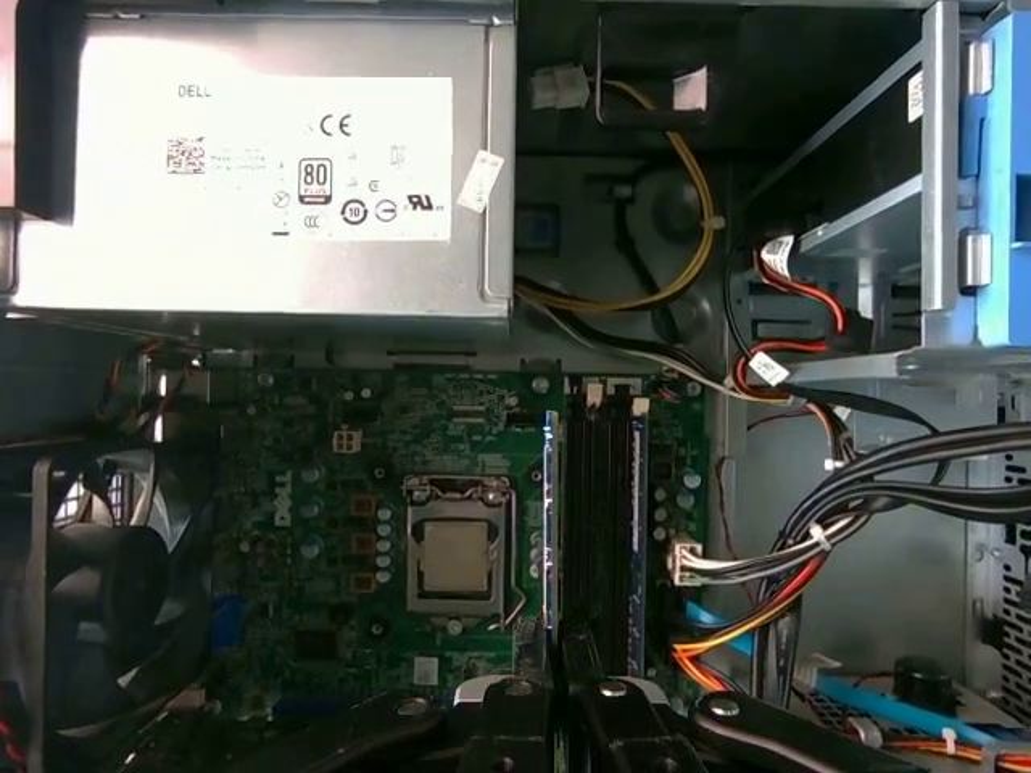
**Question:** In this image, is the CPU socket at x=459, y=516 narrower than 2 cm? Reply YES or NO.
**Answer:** NO

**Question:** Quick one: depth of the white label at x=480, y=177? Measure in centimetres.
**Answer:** 16.4 cm or so.

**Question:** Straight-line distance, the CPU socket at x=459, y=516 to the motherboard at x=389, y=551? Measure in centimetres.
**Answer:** Estimated: 3.8 cm.

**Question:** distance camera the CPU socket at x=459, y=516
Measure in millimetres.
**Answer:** Its depth is about 300 mm.

